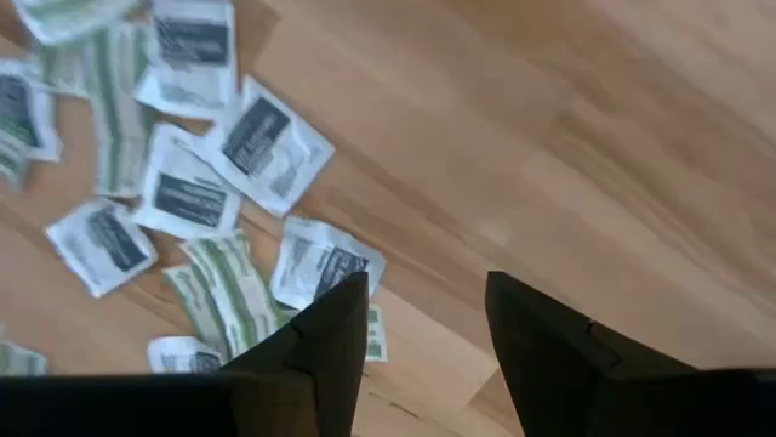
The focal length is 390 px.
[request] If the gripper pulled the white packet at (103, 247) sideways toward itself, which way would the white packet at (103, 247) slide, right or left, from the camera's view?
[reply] right
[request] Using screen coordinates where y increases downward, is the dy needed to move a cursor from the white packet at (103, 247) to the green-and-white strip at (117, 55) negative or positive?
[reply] negative
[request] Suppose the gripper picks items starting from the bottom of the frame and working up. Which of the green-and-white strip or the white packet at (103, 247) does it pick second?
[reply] the green-and-white strip
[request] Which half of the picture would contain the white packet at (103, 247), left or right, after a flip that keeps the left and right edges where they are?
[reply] left
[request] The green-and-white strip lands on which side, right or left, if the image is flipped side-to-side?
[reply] right
